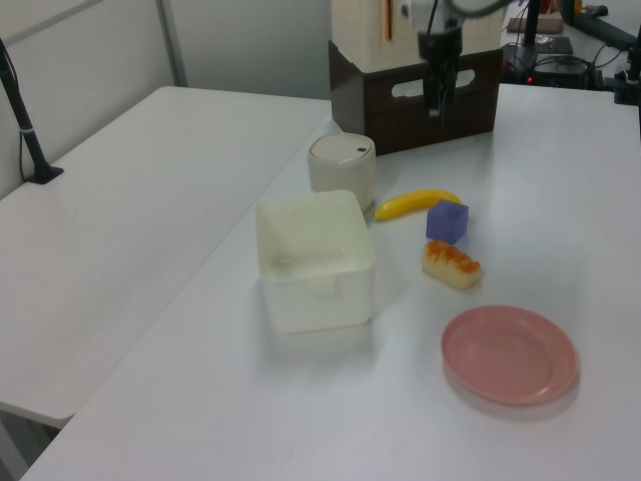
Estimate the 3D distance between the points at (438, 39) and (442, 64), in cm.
5.0
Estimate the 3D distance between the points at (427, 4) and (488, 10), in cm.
14.0
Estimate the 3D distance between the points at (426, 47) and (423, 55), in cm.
1.9
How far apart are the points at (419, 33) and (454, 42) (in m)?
0.064
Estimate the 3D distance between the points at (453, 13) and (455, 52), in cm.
7.1
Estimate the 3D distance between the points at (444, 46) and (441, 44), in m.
0.007
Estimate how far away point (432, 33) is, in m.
1.025
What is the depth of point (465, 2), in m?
0.869
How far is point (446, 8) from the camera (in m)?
0.981
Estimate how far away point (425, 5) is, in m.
0.986
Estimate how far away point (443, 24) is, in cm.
99.8
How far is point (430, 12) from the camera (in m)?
0.989
